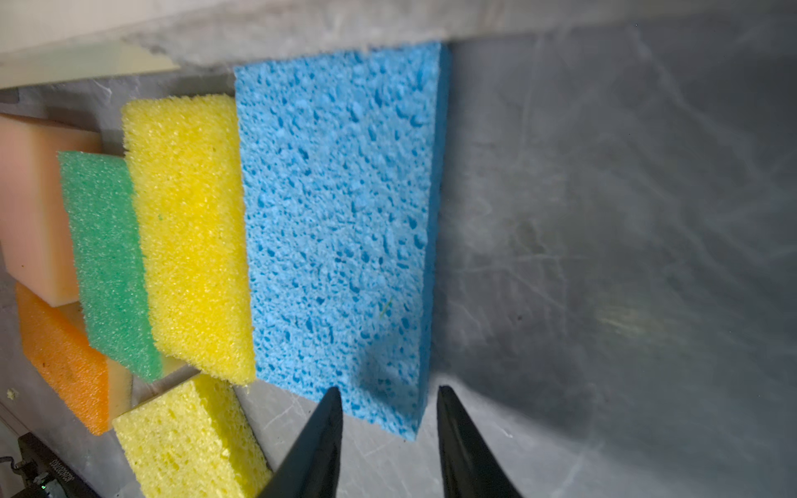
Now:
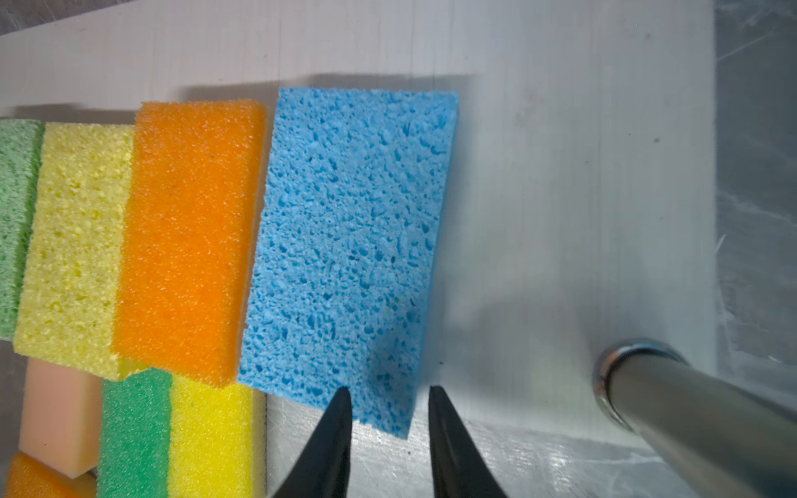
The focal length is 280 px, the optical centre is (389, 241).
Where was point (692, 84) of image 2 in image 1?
out of view
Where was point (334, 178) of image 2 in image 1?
moved
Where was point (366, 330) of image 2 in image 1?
moved
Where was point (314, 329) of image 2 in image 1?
moved
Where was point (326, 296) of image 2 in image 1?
moved
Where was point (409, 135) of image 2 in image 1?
moved
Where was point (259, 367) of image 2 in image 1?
moved
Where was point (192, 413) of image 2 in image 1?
[162, 230]
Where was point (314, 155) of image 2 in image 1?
moved
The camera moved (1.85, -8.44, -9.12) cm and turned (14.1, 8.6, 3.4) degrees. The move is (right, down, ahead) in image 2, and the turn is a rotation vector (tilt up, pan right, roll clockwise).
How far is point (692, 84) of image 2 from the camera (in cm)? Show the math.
Match in image 1: out of view, so can't triangulate
Estimated depth ~ 9.7 cm
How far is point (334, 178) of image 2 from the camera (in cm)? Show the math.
Match in image 1: it moved, so can't triangulate
Estimated depth ~ 11.5 cm
